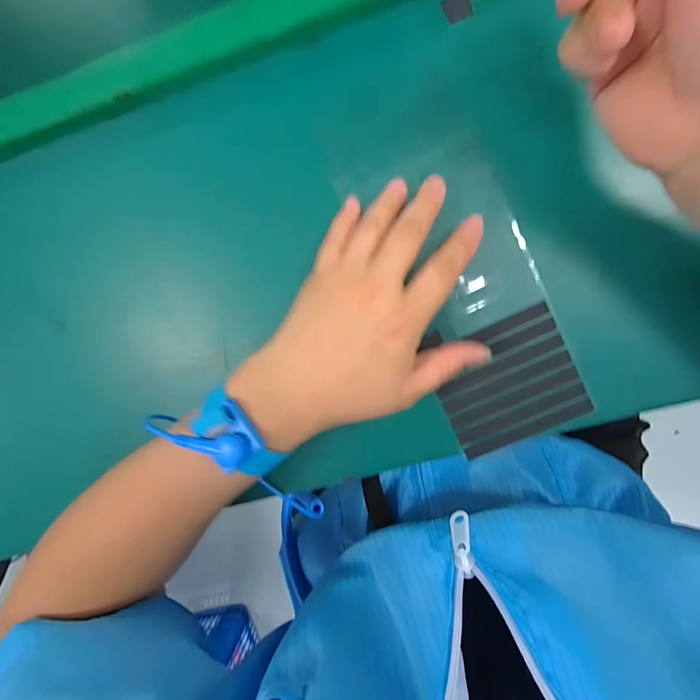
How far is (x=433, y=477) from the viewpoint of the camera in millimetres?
326

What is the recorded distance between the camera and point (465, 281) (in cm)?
26.1

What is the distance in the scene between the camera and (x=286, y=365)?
20.9 cm

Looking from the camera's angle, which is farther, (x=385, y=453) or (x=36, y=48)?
(x=36, y=48)

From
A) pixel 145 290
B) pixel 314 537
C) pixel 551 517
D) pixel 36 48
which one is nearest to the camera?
pixel 551 517

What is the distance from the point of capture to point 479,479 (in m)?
0.317

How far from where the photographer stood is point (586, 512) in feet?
0.736

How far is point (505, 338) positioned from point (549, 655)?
171 millimetres

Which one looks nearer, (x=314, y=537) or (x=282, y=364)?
(x=282, y=364)

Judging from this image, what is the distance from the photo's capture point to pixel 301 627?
0.212m

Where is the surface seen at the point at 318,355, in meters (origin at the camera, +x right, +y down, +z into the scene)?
(-0.017, 0.003, 0.207)

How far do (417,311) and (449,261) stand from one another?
0.034 m

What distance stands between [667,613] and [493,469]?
0.501ft

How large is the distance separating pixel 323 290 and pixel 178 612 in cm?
22.9

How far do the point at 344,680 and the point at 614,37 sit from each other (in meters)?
0.302

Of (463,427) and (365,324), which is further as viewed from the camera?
(463,427)

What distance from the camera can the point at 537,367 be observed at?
25.9 centimetres

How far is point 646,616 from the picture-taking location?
0.173 m

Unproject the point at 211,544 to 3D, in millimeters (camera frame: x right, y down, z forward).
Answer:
(-379, 533, 1046)

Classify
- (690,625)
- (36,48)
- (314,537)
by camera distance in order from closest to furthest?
(690,625)
(314,537)
(36,48)

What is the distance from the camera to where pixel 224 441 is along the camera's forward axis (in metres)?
0.195

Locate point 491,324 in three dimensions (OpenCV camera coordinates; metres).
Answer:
(0.098, -0.017, 0.258)

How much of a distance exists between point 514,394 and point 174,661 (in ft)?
0.836
